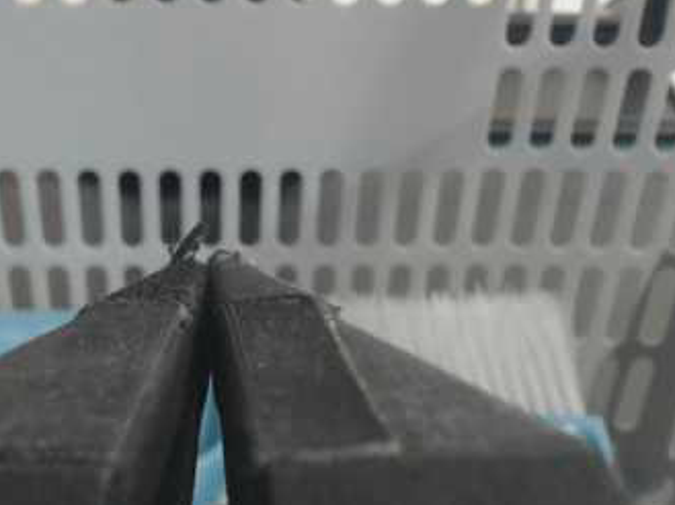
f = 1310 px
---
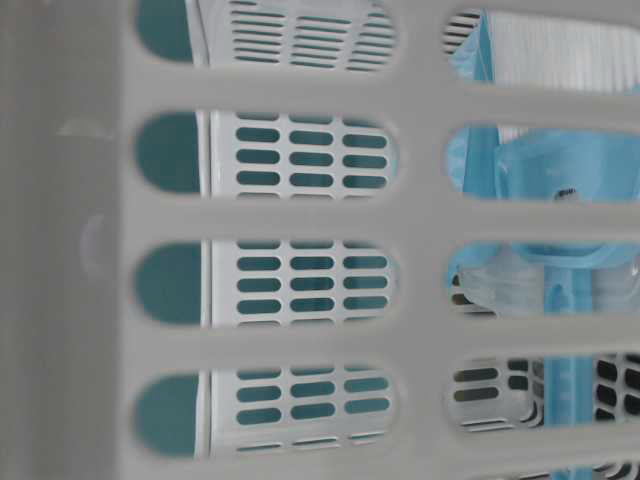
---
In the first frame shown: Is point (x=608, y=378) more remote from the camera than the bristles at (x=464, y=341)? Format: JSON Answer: {"answer": true}
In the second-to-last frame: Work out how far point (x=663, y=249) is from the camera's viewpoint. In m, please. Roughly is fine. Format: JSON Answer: {"answer_m": 0.57}
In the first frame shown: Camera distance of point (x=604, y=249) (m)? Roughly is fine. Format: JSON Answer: {"answer_m": 0.57}
